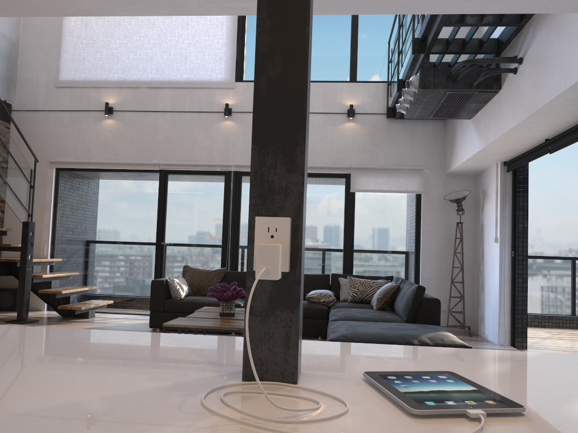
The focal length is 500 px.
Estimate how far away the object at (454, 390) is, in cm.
85.3
